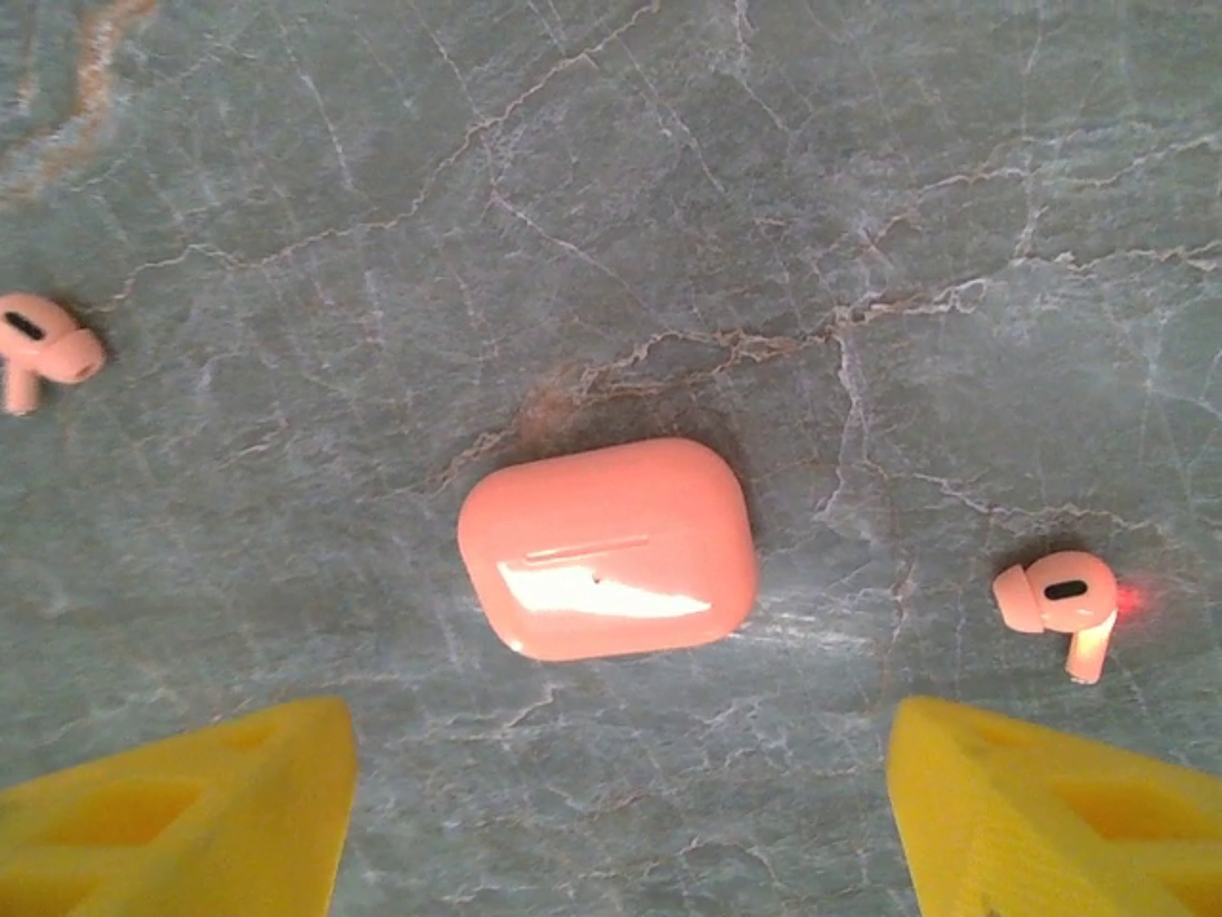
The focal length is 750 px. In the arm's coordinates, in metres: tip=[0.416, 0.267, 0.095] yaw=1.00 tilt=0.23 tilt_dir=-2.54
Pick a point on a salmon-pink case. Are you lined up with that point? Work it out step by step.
Salmon-pink case: pixel (608, 553)
Spot straight below the gripper: (680, 537)
Gap right in the image ≈ -0.014 m
Gap up in the image ≈ -0.006 m
Image right, in the arm's axes = (cos(yaw), sin(yaw)) = (cos(1.00), sin(1.00)) = (0.540, 0.841)
Image up, in the arm's axes = (-sin(yaw), cos(yaw)) = (-0.841, 0.540)
Move = gap right * image right + gap up * image up = -0.014 * (0.540, 0.841) + (-0.006) * (-0.841, 0.540) = (-0.003, -0.015) m
Goal = tip + move = (0.416, 0.267) + (-0.003, -0.015) = (0.413, 0.252) m
Length of the move = sqrt((-0.003)^2 + (-0.015)^2) = 0.015 m
Lined up (within 0.02 m)? 0.015 < 0.02, so yes
